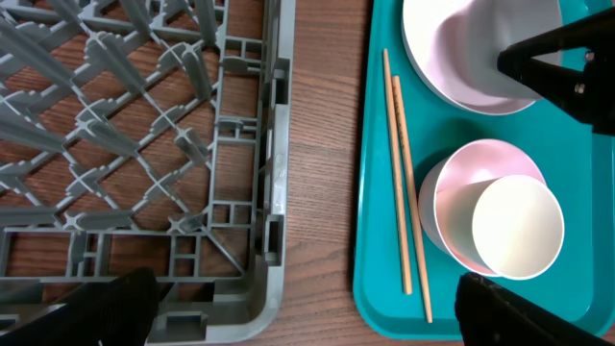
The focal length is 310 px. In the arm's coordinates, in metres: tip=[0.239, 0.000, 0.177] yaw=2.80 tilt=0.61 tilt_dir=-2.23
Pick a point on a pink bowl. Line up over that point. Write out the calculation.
Pink bowl: at (487, 160)
Going straight down, the gripper lands at: (273, 249)
Gap right in the picture ≈ 0.208 m
Gap up in the picture ≈ 0.072 m
Picture right, in the arm's axes = (cos(yaw), sin(yaw)) = (cos(2.80), sin(2.80)) = (-0.942, 0.335)
Picture up, in the arm's axes = (-sin(yaw), cos(yaw)) = (-0.335, -0.942)
Move = gap right · picture right + gap up · picture up = 0.208 · (-0.942, 0.335) + 0.072 · (-0.335, -0.942) = (-0.220, 0.002) m
Target = tip + move = (0.239, 0.000) + (-0.220, 0.002) = (0.019, 0.002) m
Distance to move = √((-0.220)² + 0.002²) = 0.220 m
Lined up before the move (within 0.02 m)? 0.220 ≥ 0.02, so no
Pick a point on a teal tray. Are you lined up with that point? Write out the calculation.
Teal tray: at (573, 289)
Going straight down, the gripper lands at: (273, 249)
Gap right in the picture ≈ 0.340 m
Gap up in the picture ≈ -0.061 m
Picture right, in the arm's axes = (cos(yaw), sin(yaw)) = (cos(2.80), sin(2.80)) = (-0.942, 0.335)
Picture up, in the arm's axes = (-sin(yaw), cos(yaw)) = (-0.335, -0.942)
Move = gap right · picture right + gap up · picture up = 0.340 · (-0.942, 0.335) + (-0.061) · (-0.335, -0.942) = (-0.300, 0.171) m
Target = tip + move = (0.239, 0.000) + (-0.300, 0.171) = (-0.061, 0.171) m
Distance to move = √((-0.300)² + 0.171²) = 0.345 m
Lined up (within 0.02 m)? 0.345 ≥ 0.02, so no
